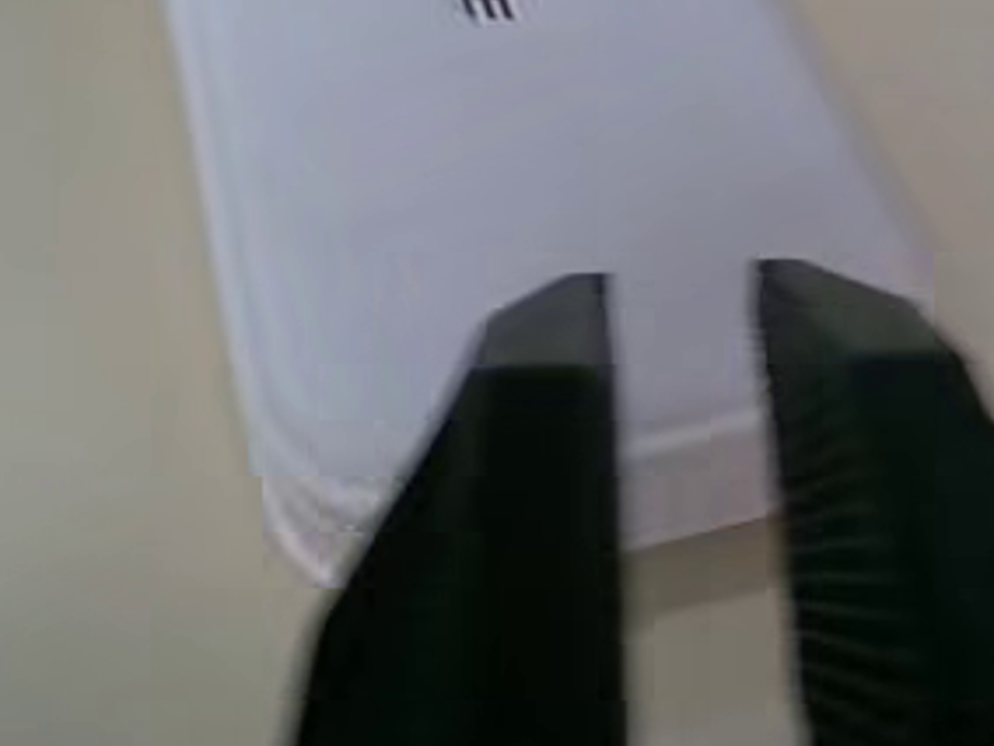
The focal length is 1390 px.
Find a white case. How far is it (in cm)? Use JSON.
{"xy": [484, 57], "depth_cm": 17.6}
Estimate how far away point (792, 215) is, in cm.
15.5
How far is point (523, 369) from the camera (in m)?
0.08
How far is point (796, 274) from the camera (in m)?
0.10
